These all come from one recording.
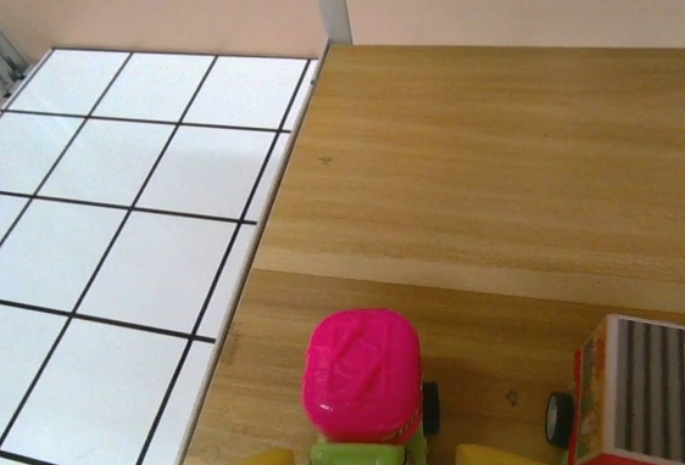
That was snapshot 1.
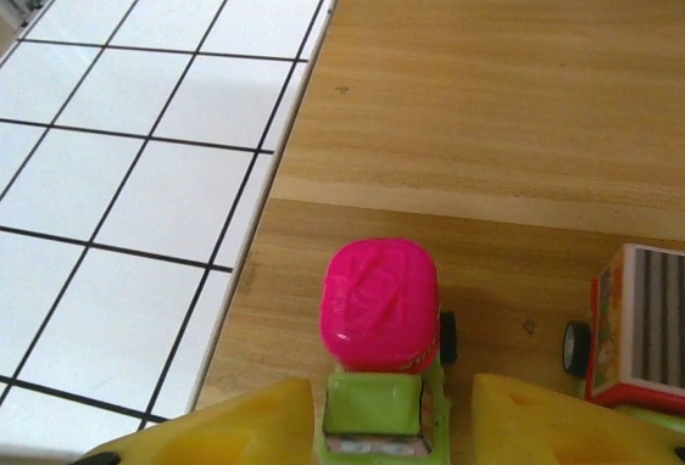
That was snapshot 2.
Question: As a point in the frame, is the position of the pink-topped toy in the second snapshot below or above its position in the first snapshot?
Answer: above

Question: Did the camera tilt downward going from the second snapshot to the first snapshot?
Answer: no

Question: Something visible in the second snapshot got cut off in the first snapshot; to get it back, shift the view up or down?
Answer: down

